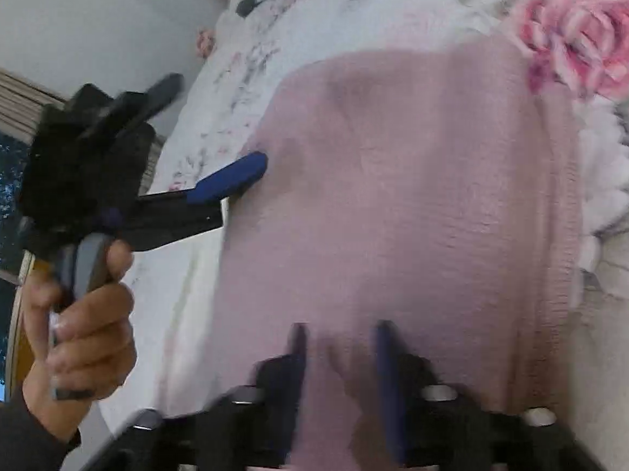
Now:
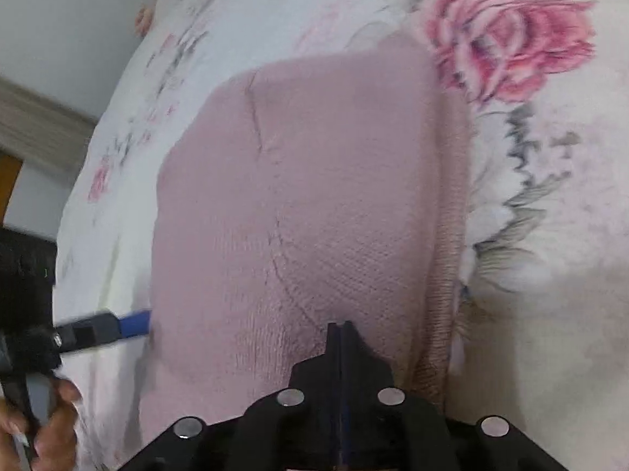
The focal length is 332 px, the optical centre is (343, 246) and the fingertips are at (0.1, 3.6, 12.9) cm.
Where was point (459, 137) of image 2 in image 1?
[566, 130]
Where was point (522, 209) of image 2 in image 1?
out of view
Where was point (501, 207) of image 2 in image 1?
[620, 193]
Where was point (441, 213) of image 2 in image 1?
[554, 202]
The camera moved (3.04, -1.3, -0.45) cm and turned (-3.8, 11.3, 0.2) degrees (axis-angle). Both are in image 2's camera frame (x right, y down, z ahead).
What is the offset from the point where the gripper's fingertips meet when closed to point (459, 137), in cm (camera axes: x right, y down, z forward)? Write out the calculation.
Match in image 1: (566, 130)
Lens distortion: too large to triangulate
Estimated depth ≈ 14.4 cm
Right of the camera ≈ 5.5 cm
Down from the camera ≈ -5.1 cm
From the fingertips = (right, down, depth) - fingertips = (5.5, -5.1, 14.4) - (0.1, 3.6, 12.9) = (5.4, -8.7, 1.5) cm
Between the fingers? no
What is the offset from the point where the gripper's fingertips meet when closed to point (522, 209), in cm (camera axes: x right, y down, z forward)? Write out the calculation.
Match in image 1: out of view, so can't triangulate
Estimated depth ≈ 12.1 cm
Right of the camera ≈ 7.4 cm
Down from the camera ≈ -1.5 cm
From the fingertips = (right, down, depth) - fingertips = (7.4, -1.5, 12.1) - (0.1, 3.6, 12.9) = (7.3, -5.1, -0.8) cm
Between the fingers? no
